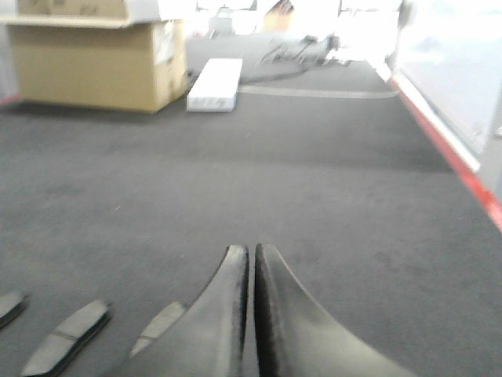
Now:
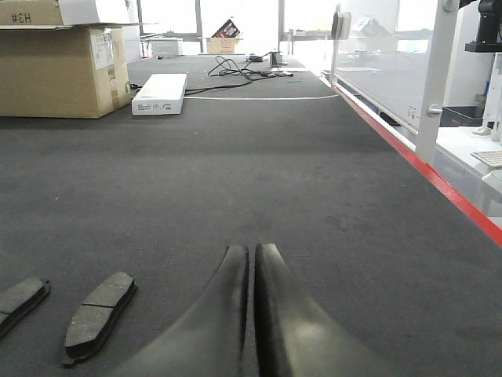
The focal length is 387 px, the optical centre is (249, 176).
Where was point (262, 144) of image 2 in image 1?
[314, 153]
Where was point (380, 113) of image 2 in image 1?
[442, 119]
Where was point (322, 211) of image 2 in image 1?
[373, 245]
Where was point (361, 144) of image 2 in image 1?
[419, 161]
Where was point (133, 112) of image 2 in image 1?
[189, 108]
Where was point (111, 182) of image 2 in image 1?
[167, 192]
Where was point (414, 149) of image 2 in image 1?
[476, 170]
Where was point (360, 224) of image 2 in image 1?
[412, 264]
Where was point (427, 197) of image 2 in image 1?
[487, 236]
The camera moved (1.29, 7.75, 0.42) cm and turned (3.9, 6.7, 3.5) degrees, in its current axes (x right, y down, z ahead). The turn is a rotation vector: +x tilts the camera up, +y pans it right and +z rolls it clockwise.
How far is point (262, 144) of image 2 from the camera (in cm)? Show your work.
In image 1: (314, 153)
Lens distortion: small
With the camera's turn undone = (314, 153) rotated by (-3.9, -6.7, -3.5) degrees = (267, 177)
Parallax in y = 177 - 144 = 33 px
Pixels from centre = 177 - 176 = 1 px
Depth = (focal length * move down - pixels from centre * move ahead) / parallax = (387 * 7.75 - 1 * 0.42) / 33 = (2999.25 - 0.42) / 33 = 2998.83 / 33 = 90.9 cm
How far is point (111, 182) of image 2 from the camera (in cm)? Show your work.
In image 1: (167, 192)
Lens distortion: small
With the camera's turn undone = (167, 192) rotated by (-3.9, -6.7, -3.5) degrees = (120, 226)
Parallax in y = 226 - 182 = 44 px
Pixels from centre = 226 - 176 = 50 px
Depth = (focal length * move down - pixels from centre * move ahead) / parallax = (387 * 7.75 - 50 * 0.42) / 44 = (2999.25 - 21) / 44 = 2978.25 / 44 = 67.7 cm
